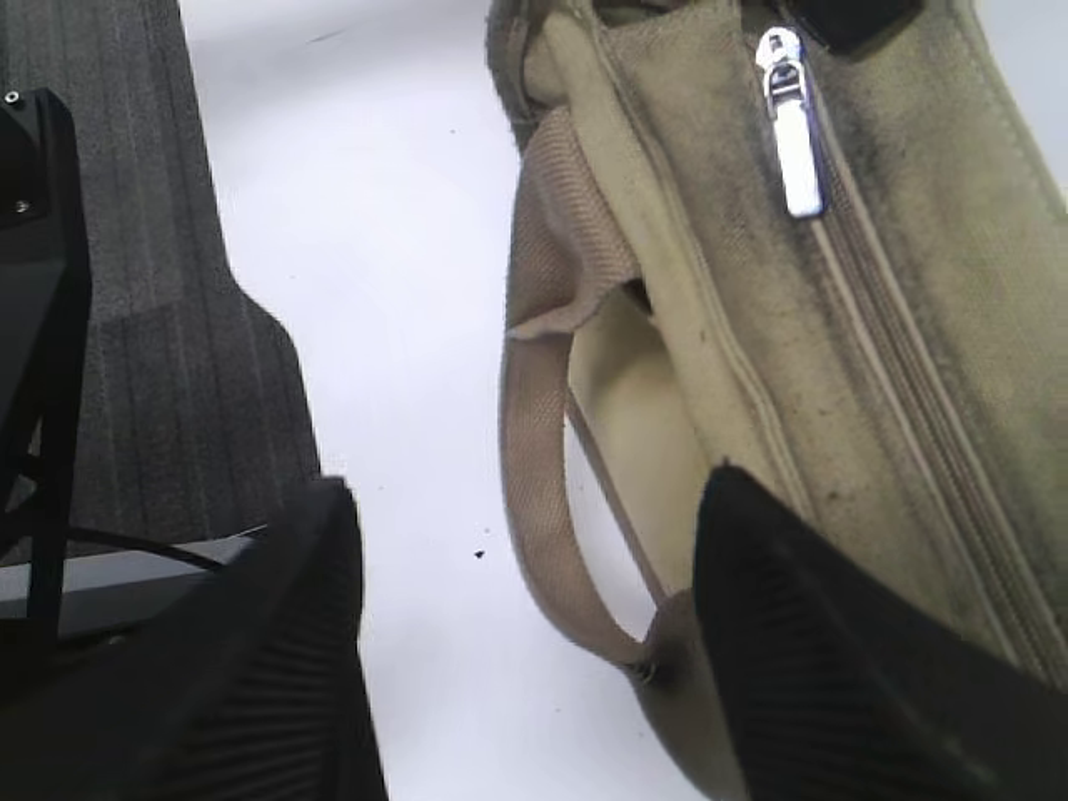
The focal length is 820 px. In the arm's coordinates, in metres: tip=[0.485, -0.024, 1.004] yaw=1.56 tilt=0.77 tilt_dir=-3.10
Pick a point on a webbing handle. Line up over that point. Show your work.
Webbing handle: pixel (534, 434)
Going straight down, the gripper lands at: (546, 611)
Error right in the image ≈ -0.003 m
Error up in the image ≈ 0.063 m
Image right, in the arm's axes = (cos(yaw), sin(yaw)) = (cos(1.56), sin(1.56)) = (0.011, 1.000)
Image up, in the arm's axes = (-sin(yaw), cos(yaw)) = (-1.000, 0.011)
Move = error right · image right + error up · image up = -0.003 · (0.011, 1.000) + 0.063 · (-1.000, 0.011) = (-0.063, -0.002) m
Goal = tip + move = (0.485, -0.024) + (-0.063, -0.002) = (0.422, -0.026) m
Distance to move = √((-0.063)² + (-0.002)²) = 0.063 m
Lined up to begin with (within 0.02 m)? 0.063 ≥ 0.02, so no
